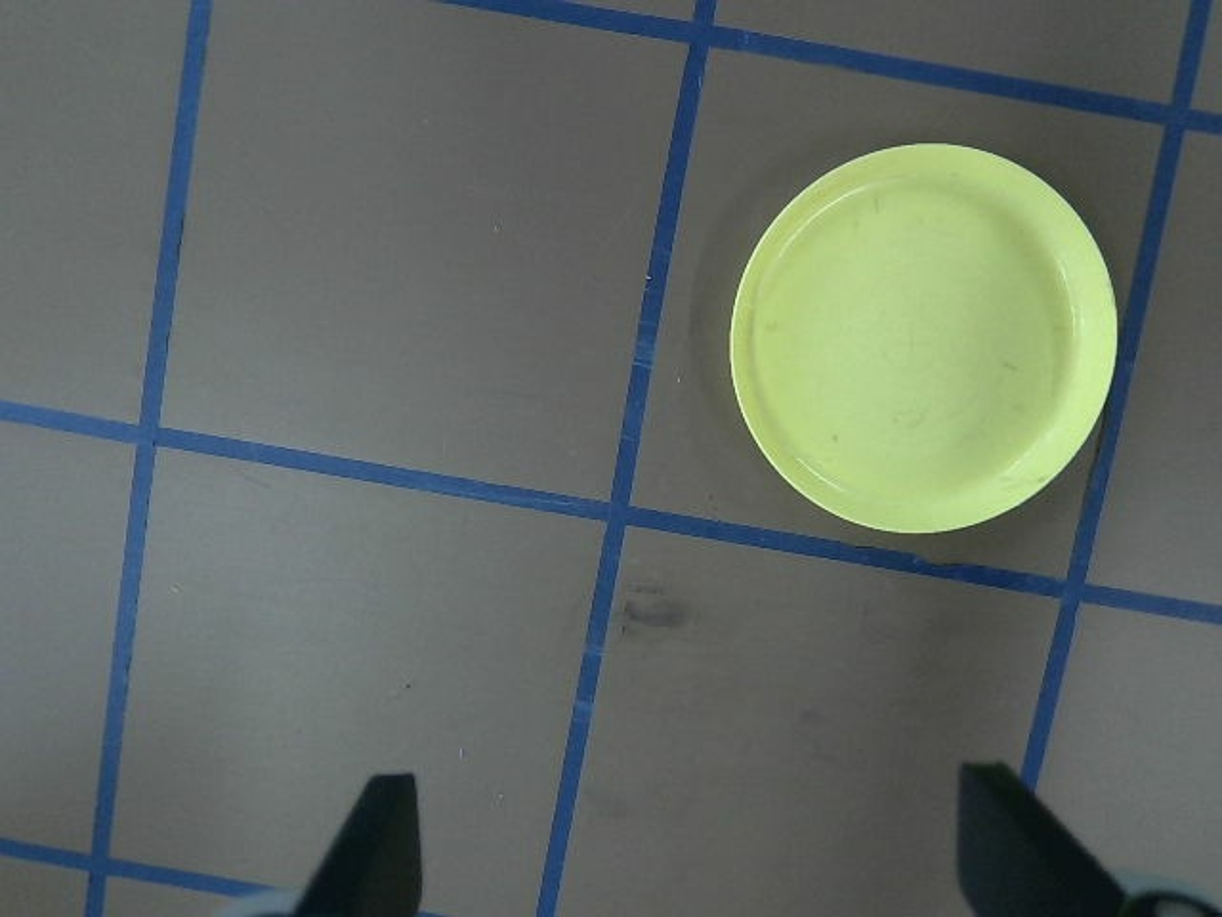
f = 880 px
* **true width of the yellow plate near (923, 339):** 18 cm
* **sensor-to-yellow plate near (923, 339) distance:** 43 cm
